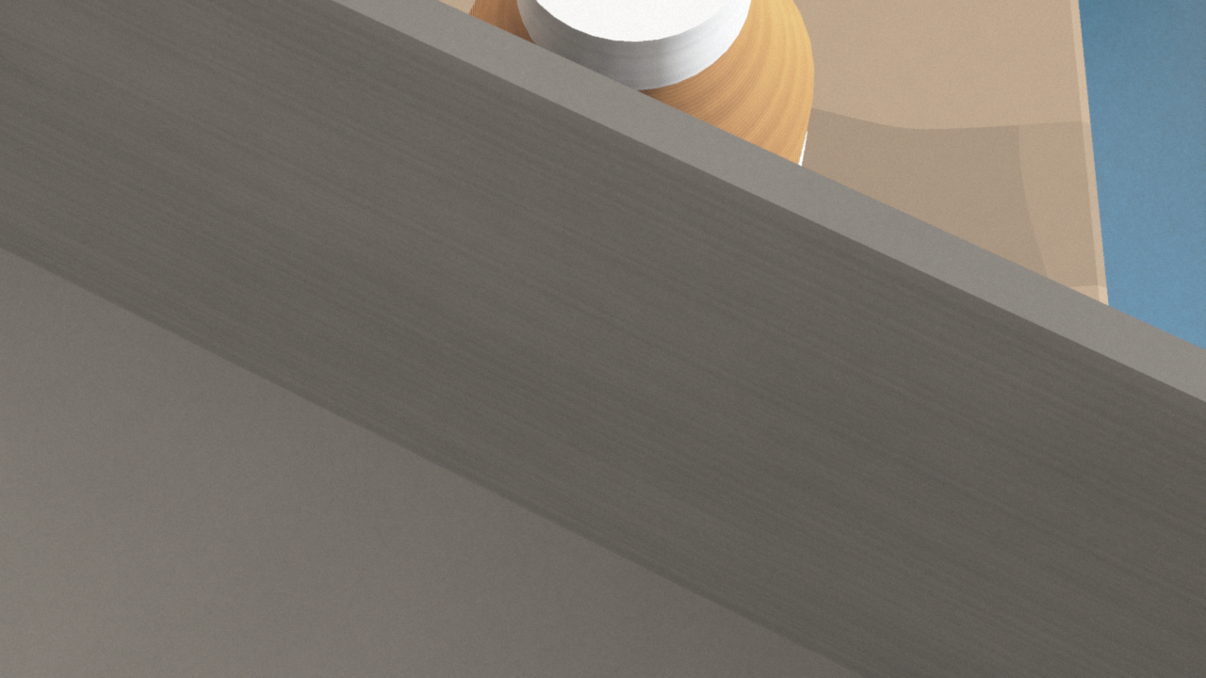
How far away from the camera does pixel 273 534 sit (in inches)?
13.83

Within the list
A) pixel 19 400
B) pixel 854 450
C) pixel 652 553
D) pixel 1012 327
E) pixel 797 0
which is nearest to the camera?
pixel 1012 327

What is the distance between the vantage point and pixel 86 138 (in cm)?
28.0

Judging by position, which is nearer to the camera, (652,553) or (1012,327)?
(1012,327)

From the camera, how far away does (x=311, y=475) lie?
0.35 m

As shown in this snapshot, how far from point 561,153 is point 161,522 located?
172 mm

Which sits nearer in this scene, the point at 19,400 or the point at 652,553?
the point at 652,553

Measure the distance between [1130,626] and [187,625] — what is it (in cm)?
16.4

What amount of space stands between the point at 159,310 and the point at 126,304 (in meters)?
0.01

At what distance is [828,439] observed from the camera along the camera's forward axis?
241mm

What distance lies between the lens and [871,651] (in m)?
0.32

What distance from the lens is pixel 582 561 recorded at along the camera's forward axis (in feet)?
1.14

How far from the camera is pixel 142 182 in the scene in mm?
286

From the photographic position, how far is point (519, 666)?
343mm

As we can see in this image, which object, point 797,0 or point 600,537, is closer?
point 600,537

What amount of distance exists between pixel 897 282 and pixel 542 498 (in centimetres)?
15.6

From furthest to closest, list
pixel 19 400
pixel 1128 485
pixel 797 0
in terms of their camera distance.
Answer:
1. pixel 797 0
2. pixel 19 400
3. pixel 1128 485

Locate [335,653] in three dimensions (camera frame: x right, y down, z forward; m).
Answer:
(-0.044, 0.052, 0.344)

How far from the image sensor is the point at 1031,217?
372 millimetres

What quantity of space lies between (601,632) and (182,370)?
0.282 feet

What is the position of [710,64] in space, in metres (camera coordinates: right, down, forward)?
(0.013, -0.034, 0.261)

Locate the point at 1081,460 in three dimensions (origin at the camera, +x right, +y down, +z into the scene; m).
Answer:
(0.048, 0.012, 0.209)

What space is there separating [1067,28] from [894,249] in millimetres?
211
